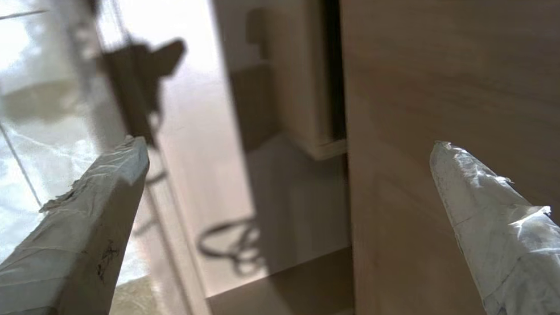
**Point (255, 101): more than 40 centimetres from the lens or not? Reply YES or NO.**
YES.

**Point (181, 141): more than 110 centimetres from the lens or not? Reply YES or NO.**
NO.

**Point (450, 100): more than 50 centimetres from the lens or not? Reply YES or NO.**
NO.

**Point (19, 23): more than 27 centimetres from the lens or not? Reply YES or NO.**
YES.

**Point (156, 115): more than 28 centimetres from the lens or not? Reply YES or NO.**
YES.

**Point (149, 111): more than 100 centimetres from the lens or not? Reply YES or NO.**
NO.

